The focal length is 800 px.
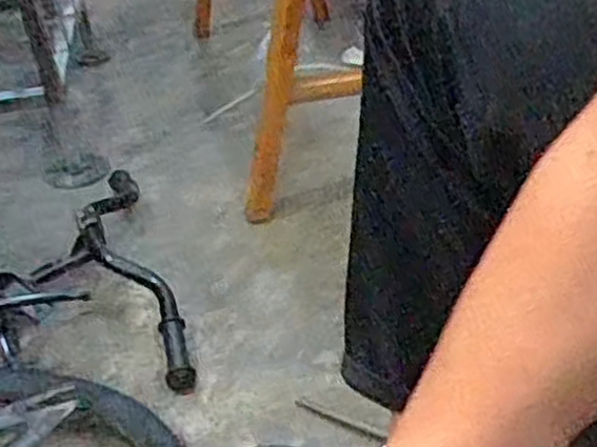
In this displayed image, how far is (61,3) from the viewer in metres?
1.60

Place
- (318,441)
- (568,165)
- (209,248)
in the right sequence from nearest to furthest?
(568,165) < (318,441) < (209,248)

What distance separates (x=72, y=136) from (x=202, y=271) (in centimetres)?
43.2

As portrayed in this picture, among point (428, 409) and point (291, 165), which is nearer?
point (428, 409)

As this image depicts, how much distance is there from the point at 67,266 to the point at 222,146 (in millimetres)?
447

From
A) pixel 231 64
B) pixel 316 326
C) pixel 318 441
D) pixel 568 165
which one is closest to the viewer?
pixel 568 165

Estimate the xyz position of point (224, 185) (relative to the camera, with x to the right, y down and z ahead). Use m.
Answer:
(-0.115, -0.058, 1.253)

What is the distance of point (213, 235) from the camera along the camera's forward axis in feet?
3.73

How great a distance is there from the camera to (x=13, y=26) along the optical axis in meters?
1.49

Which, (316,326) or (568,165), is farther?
(316,326)

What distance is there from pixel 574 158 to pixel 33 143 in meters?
1.12

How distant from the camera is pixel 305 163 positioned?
1.25 meters

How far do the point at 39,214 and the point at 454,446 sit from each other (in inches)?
38.33

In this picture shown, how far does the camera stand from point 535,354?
331mm

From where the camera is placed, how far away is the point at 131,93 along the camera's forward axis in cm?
149.1

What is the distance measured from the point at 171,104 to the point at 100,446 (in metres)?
0.80

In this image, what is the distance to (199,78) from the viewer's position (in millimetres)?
1540

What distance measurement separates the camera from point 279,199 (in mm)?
1181

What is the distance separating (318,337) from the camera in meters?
0.95

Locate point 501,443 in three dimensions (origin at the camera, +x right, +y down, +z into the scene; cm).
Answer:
(8.9, 9.6, 34.1)

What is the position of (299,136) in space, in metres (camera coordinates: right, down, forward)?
(0.002, -0.139, 1.295)

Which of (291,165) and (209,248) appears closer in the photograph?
(209,248)

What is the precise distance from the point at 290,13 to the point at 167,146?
375 mm
